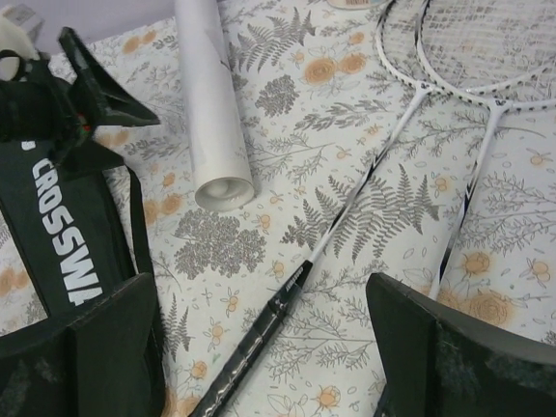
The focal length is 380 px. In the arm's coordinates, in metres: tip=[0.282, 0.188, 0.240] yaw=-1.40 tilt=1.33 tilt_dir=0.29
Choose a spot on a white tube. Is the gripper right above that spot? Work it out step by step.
White tube: pixel (218, 156)
Where the gripper would land: (375, 353)
Error right in the image ≈ -0.126 m
Error up in the image ≈ 0.205 m
Image right, in the arm's axes = (cos(yaw), sin(yaw)) = (cos(-1.40), sin(-1.40)) = (0.170, -0.985)
Image up, in the arm's axes = (-sin(yaw), cos(yaw)) = (0.985, 0.170)
Move = error right × image right + error up × image up = -0.126 × (0.170, -0.985) + 0.205 × (0.985, 0.170) = (0.181, 0.159) m
New position = tip + move = (0.282, 0.188) + (0.181, 0.159) = (0.463, 0.347) m
Distance to move = √(0.181² + 0.159²) = 0.241 m
Lined up (within 0.02 m)? 0.241 ≥ 0.02, so no
